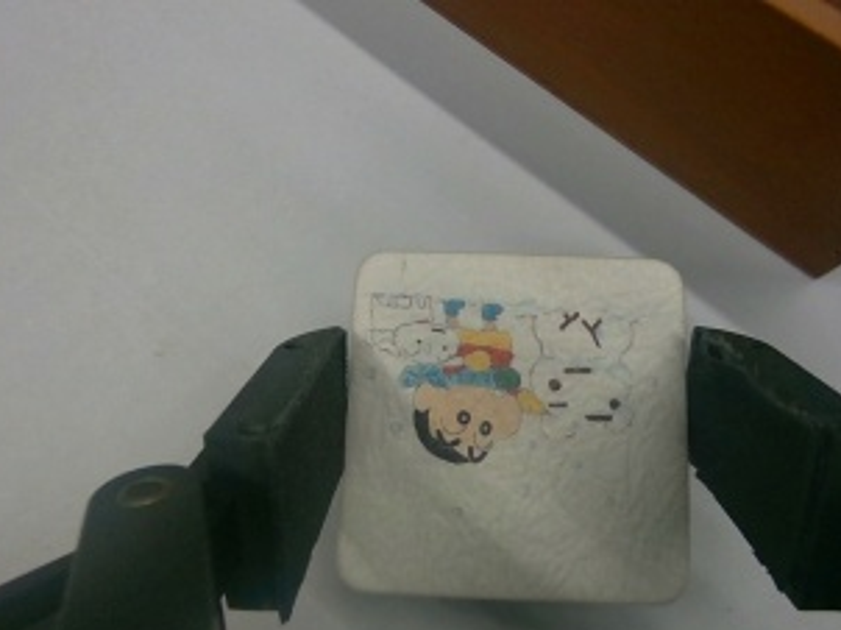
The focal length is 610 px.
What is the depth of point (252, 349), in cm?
13.0
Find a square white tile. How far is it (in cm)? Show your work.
Pixel: (516, 472)
Edge pixels: (512, 597), (521, 257)
Size in the image = sqrt((521 - 512)^2 + (597 - 257)^2) = 340 px
True size ≈ 4.8 cm
Depth = focal length * true size / size in the image = 610 * 4.8 / 340 = 8.6 cm
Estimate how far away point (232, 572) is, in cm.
6.8
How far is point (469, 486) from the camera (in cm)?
8.4
